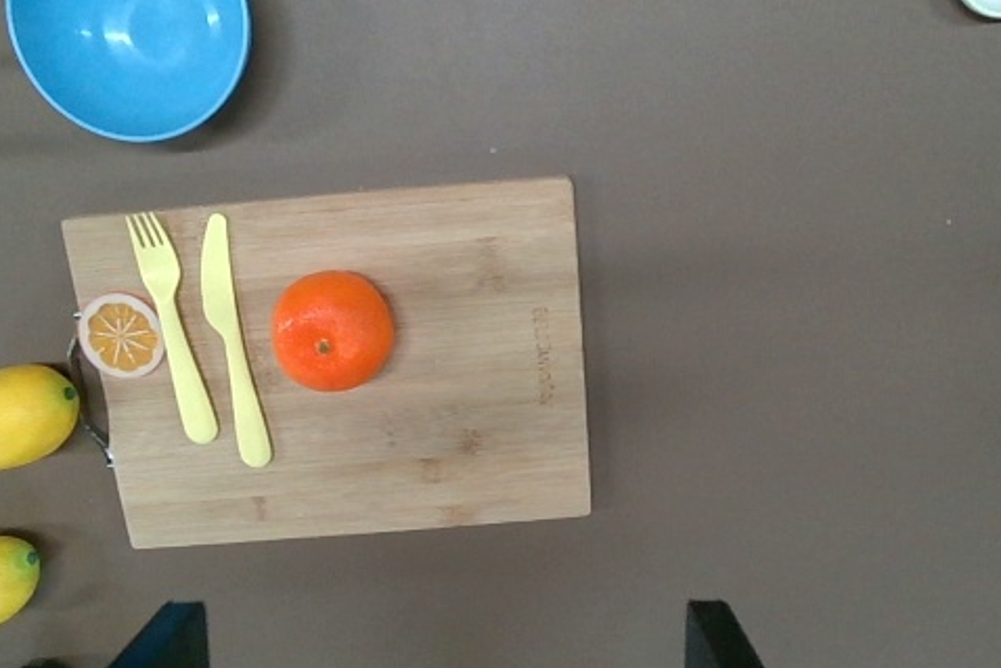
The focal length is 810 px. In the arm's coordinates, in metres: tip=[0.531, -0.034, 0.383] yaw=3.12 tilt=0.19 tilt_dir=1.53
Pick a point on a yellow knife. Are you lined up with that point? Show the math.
Yellow knife: at (216, 266)
Spot straight below the gripper: (485, 248)
Error right in the picture ~ -0.175 m
Error up in the picture ~ -0.008 m
Picture right, in the arm's axes = (cos(yaw), sin(yaw)) = (cos(3.12), sin(3.12)) = (-1.000, 0.022)
Picture up, in the arm's axes = (-sin(yaw), cos(yaw)) = (-0.022, -1.000)
Move = error right * picture right + error up * picture up = -0.175 * (-1.000, 0.022) + (-0.008) * (-0.022, -1.000) = (0.175, 0.004) m
Goal = tip + move = (0.531, -0.034) + (0.175, 0.004) = (0.706, -0.030) m
Length of the move = sqrt(0.175**2 + 0.004**2) = 0.175 m
Lined up (within 0.02 m)? 0.175 >= 0.02, so no
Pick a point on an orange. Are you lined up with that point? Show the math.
Orange: at (334, 334)
Spot straight below the gripper: (485, 248)
Error right in the picture ~ -0.089 m
Error up in the picture ~ -0.038 m
Picture right, in the arm's axes = (cos(yaw), sin(yaw)) = (cos(3.12), sin(3.12)) = (-1.000, 0.022)
Picture up, in the arm's axes = (-sin(yaw), cos(yaw)) = (-0.022, -1.000)
Move = error right * picture right + error up * picture up = -0.089 * (-1.000, 0.022) + (-0.038) * (-0.022, -1.000) = (0.090, 0.036) m
Goal = tip + move = (0.531, -0.034) + (0.090, 0.036) = (0.621, 0.002) m
Length of the move = sqrt(0.090**2 + 0.036**2) = 0.097 m
Lined up (within 0.02 m)? 0.097 >= 0.02, so no
